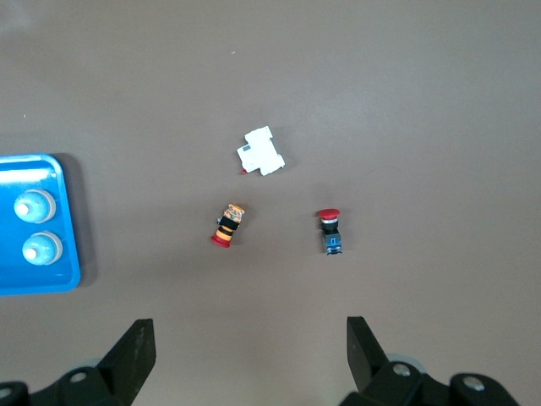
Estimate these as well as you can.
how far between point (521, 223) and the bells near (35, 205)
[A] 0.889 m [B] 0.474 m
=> [A] 0.889 m
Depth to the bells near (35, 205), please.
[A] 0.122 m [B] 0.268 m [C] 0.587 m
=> [C] 0.587 m
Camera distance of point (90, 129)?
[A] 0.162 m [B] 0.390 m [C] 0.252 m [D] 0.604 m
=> [D] 0.604 m
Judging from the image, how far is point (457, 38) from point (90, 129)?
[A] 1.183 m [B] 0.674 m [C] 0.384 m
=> [B] 0.674 m
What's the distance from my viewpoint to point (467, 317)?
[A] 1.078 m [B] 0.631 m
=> [B] 0.631 m
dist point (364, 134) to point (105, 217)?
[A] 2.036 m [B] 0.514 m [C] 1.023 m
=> [B] 0.514 m
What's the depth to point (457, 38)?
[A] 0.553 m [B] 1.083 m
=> [A] 0.553 m
